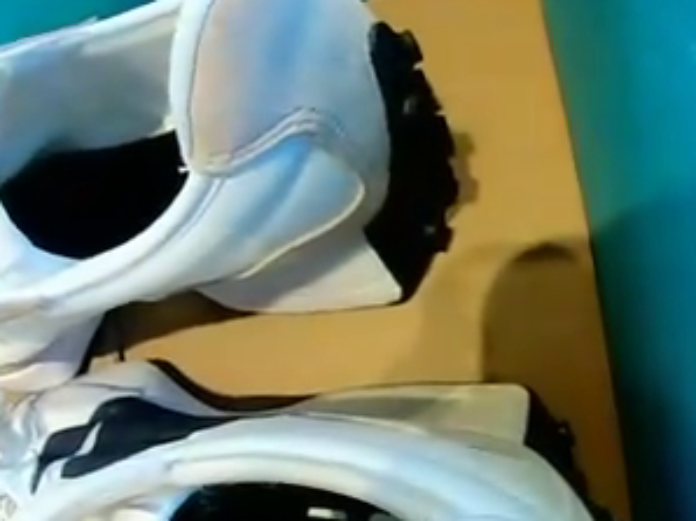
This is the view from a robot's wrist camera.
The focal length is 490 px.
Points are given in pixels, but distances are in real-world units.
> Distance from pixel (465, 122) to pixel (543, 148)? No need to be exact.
3 cm.
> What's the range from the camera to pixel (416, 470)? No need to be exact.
8 cm.
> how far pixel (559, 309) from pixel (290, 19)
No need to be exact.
13 cm.
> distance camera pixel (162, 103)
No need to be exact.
17 cm.
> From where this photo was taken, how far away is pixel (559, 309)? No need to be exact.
16 cm.
